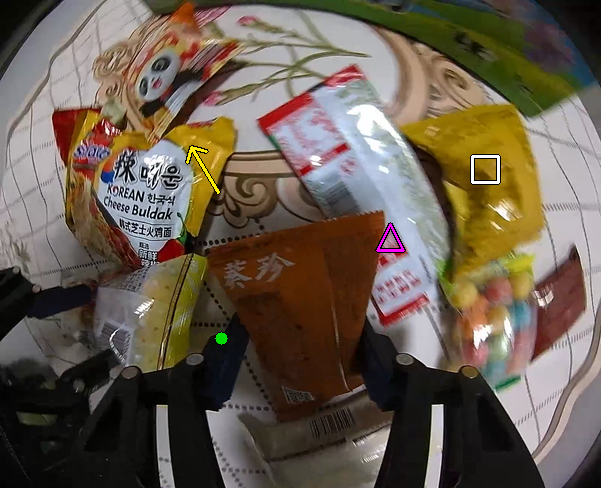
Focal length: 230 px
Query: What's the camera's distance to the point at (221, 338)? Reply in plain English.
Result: Relative to the camera, the point at (221, 338) sits at a depth of 0.083 meters.
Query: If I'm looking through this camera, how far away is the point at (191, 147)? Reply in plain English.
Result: The point at (191, 147) sits 0.106 meters from the camera.
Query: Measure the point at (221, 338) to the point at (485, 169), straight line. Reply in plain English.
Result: The real-world distance between the point at (221, 338) and the point at (485, 169) is approximately 0.138 meters.
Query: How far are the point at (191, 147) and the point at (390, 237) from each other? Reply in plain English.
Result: The real-world distance between the point at (191, 147) and the point at (390, 237) is approximately 0.111 meters.
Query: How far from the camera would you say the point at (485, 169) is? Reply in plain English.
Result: The estimated depth of the point at (485, 169) from the camera is 0.076 meters.
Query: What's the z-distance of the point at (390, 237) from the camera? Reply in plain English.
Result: Looking through the camera, the point at (390, 237) is about 0.095 meters away.
